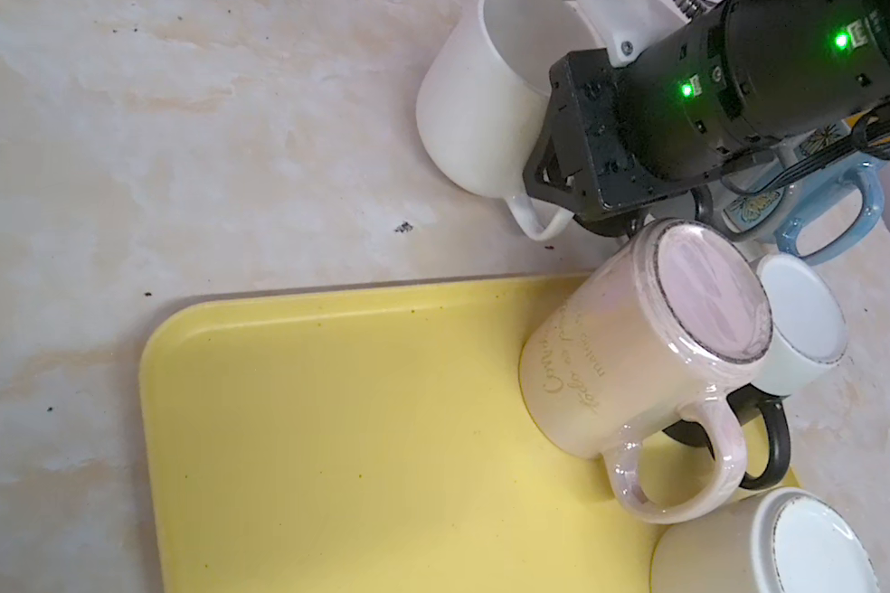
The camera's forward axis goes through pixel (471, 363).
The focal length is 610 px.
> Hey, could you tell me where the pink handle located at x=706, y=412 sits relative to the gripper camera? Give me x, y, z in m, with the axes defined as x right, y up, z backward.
[0.102, -0.029, -0.279]
